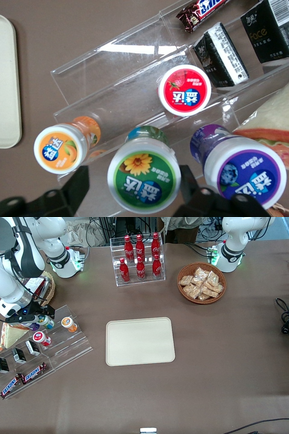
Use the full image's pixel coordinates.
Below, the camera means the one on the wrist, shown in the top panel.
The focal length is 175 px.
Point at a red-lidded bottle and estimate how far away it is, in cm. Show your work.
Position in the image: (185, 89)
Opposite edges: (161, 102), (208, 78)
Span in the image = √((208 − 161)² + (102 − 78)²) = 53 px
Actual span ≈ 5.5 cm
Distance from the camera = focal length × actual span ÷ span in the image = 175 × 5.5 ÷ 53 = 18.2 cm
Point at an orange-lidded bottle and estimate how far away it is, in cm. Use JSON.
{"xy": [61, 148], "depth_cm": 18.8}
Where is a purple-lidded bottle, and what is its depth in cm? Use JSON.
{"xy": [244, 168], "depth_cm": 12.3}
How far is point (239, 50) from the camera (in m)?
0.327
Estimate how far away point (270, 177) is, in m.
0.123
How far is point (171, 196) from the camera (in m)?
0.127
